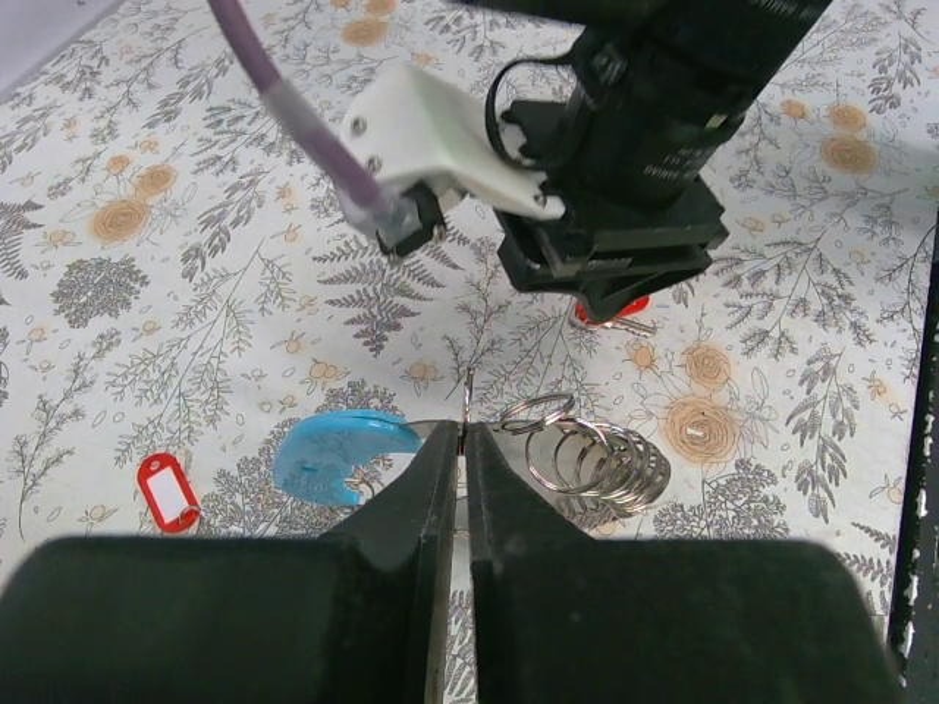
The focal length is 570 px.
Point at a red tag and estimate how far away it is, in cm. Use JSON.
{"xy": [162, 477], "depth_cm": 30.9}
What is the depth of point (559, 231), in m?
0.202
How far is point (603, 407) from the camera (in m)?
0.326
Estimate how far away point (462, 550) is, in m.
0.128
